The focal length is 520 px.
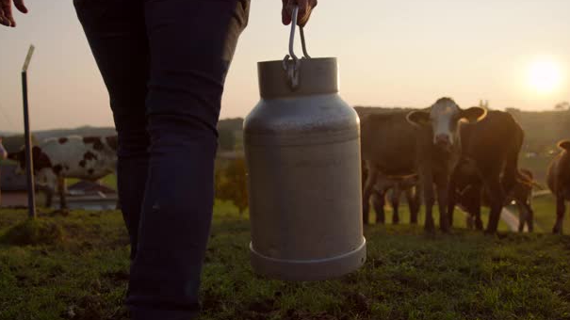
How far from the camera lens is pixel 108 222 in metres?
7.85

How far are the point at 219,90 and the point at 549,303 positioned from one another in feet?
6.26

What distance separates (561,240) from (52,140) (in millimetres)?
13799

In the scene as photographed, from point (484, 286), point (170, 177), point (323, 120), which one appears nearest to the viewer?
point (170, 177)

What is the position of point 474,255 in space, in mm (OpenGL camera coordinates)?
(1383, -698, -3827)

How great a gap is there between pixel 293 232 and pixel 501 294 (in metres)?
1.44

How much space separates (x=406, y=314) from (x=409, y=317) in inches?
2.6

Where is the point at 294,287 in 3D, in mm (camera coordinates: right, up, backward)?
(46, -630, -2576)

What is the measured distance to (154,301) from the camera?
1.22 m

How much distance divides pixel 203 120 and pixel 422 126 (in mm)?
6644

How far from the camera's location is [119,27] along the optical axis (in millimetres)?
1673

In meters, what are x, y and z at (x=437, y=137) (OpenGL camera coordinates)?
(2.05, 0.30, -7.03)

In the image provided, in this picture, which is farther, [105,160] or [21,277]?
[105,160]

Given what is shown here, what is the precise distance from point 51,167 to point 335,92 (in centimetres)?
1463

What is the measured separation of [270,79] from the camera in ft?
5.72

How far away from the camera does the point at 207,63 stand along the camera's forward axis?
4.30 feet

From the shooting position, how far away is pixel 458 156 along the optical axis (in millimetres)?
7807

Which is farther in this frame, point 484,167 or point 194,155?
point 484,167

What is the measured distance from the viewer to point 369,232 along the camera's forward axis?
21.2 ft

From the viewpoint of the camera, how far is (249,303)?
7.61 ft

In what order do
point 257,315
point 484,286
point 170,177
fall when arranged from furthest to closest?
1. point 484,286
2. point 257,315
3. point 170,177

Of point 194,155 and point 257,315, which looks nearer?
point 194,155

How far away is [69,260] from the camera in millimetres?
3659
